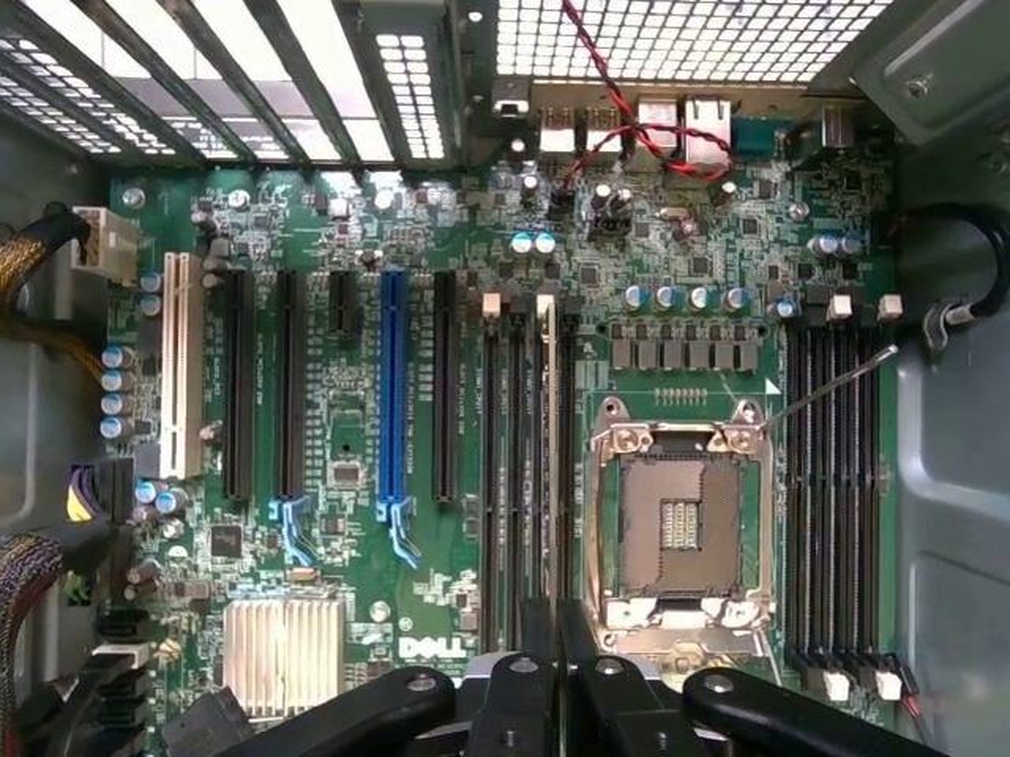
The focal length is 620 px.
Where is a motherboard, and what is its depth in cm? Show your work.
Position in the image: (407, 406)
Opposite edges: (103, 428), (893, 421)
Size in pixels = √((893 - 103)² + (428 - 421)²) = 790 px
Real size ≈ 31.8 cm
Depth = focal length · real size / size in pixels = 620 · 31.8 / 790 = 25.0 cm
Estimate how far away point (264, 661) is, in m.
0.242
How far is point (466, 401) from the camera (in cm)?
25.2
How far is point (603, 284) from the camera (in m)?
0.254
